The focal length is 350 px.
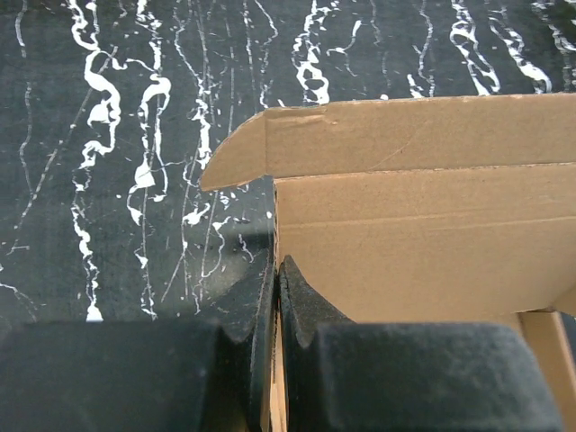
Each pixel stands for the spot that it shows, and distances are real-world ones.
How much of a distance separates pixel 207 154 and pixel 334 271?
15.0cm

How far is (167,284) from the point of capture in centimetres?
24.8

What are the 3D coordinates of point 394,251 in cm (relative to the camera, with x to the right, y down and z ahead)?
(5.5, 1.6, 17.2)

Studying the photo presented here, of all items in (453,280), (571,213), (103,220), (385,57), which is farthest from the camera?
(385,57)

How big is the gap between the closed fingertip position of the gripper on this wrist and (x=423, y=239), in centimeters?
7.3

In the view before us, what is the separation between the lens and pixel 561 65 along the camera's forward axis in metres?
0.341

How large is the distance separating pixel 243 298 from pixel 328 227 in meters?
0.068

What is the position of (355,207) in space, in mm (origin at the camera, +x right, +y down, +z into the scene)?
(31, -5, 147)

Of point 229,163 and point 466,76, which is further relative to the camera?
point 466,76

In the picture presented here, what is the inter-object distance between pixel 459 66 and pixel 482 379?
364 mm

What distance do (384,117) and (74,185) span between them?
0.230m

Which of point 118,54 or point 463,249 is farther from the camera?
point 118,54

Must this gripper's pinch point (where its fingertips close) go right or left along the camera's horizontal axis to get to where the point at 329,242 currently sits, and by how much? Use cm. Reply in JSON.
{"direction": "right", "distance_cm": 2.4}

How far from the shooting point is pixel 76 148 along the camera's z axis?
26.1 cm

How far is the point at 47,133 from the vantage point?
0.260 meters

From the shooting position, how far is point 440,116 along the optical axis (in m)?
0.123

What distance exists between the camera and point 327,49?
0.309 metres

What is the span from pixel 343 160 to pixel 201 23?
24.0cm

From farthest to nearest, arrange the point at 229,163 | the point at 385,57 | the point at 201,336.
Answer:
1. the point at 385,57
2. the point at 229,163
3. the point at 201,336

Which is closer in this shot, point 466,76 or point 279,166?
point 279,166

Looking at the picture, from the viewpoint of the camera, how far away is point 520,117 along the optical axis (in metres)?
0.128

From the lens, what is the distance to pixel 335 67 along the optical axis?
1.005 ft

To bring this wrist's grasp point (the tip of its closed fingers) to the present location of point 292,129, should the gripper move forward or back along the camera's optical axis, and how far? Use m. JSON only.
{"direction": "back", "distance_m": 0.030}

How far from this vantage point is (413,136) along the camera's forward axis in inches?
4.97

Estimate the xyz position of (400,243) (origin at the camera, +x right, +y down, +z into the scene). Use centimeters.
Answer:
(5.7, 1.2, 16.8)

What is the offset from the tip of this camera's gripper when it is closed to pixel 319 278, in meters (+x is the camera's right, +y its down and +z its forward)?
(0.021, 0.011, 0.029)

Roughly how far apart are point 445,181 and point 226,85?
0.675ft
